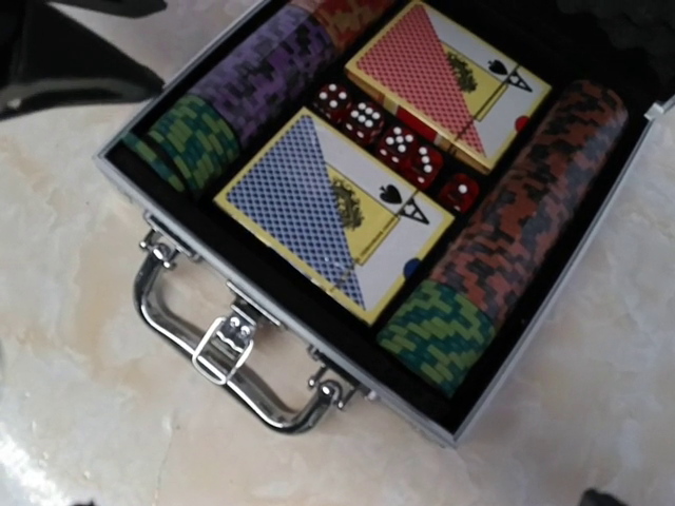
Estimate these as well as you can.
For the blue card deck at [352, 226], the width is 88 millimeters.
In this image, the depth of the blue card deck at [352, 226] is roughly 238 millimeters.
